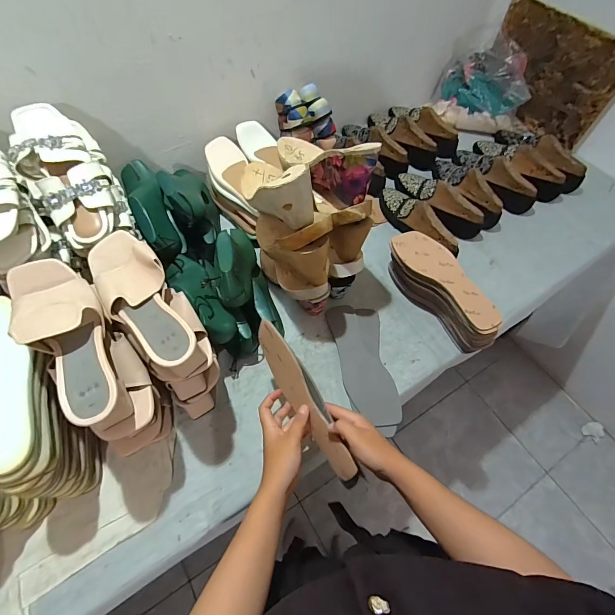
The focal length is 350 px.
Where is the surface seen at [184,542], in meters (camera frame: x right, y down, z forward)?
(-0.177, 0.340, 0.504)

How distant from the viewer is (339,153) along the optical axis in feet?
1.579

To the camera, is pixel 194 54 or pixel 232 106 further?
pixel 232 106

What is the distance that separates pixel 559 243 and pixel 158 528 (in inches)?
39.45

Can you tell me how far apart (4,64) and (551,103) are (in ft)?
4.000

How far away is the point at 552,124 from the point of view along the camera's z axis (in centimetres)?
96.8

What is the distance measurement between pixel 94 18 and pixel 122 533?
79.1cm

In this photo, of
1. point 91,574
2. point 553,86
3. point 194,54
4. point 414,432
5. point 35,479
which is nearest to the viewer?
point 35,479

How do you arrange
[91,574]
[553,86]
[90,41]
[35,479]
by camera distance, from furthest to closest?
[553,86]
[90,41]
[91,574]
[35,479]

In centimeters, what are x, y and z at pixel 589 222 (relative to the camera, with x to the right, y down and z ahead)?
(67.7, -20.4, 83.6)

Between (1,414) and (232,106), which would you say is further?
(232,106)

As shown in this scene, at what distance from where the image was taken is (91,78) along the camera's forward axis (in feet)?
1.981

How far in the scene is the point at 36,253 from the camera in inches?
20.98

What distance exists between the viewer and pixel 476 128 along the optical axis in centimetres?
98.1

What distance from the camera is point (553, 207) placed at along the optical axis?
0.869 m

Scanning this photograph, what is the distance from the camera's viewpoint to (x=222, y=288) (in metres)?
0.578

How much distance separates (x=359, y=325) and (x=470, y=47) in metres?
0.889

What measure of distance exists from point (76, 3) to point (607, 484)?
1.949 m

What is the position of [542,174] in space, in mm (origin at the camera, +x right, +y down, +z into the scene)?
(579, -327, 859)

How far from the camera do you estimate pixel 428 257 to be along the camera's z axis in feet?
2.184

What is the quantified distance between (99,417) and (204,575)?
0.759m

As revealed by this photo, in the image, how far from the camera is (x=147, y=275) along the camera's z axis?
0.477 metres
